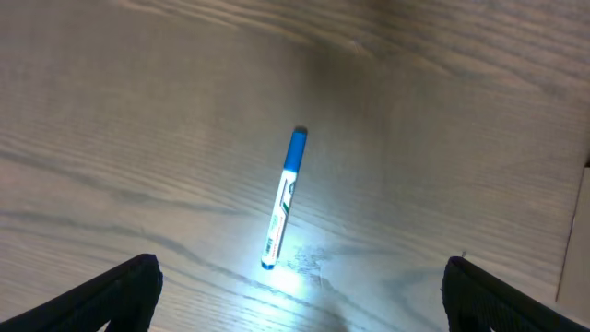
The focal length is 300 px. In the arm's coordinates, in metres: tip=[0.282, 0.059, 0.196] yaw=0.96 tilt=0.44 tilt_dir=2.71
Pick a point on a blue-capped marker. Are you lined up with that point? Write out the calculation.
Blue-capped marker: at (286, 190)
Going straight down, the gripper lands at: (312, 195)
Error right in the picture ~ -0.025 m
Error up in the picture ~ 0.006 m
Picture right, in the arm's axes = (cos(yaw), sin(yaw)) = (cos(0.96), sin(0.96)) = (0.574, 0.819)
Picture up, in the arm's axes = (-sin(yaw), cos(yaw)) = (-0.819, 0.574)
Move = error right * picture right + error up * picture up = -0.025 * (0.574, 0.819) + 0.006 * (-0.819, 0.574) = (-0.019, -0.017) m
New position = tip + move = (0.282, 0.059) + (-0.019, -0.017) = (0.263, 0.042) m
Distance to move = sqrt((-0.019)**2 + (-0.017)**2) = 0.025 m
Lined up (within 0.02 m)? 0.025 >= 0.02, so no
